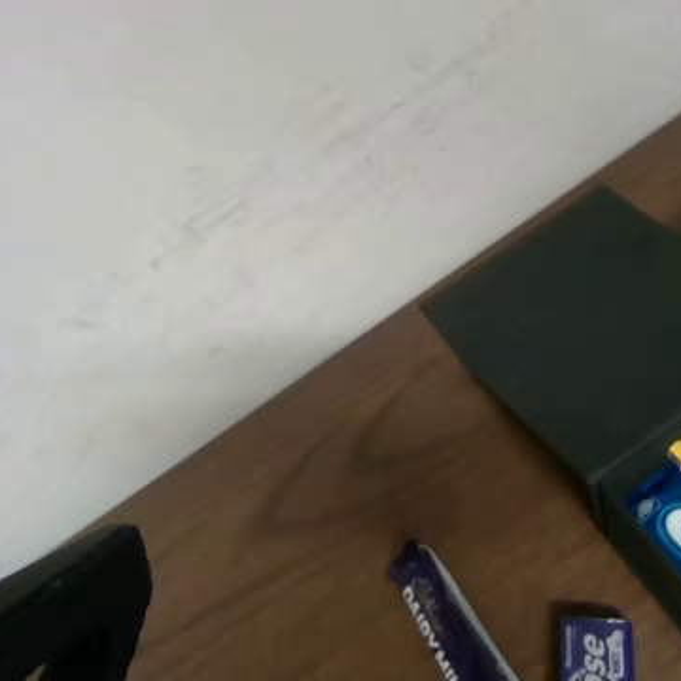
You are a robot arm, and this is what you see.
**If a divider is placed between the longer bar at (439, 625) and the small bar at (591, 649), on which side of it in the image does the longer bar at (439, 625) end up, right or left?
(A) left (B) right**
A

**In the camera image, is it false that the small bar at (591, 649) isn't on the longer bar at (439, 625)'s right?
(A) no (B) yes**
B

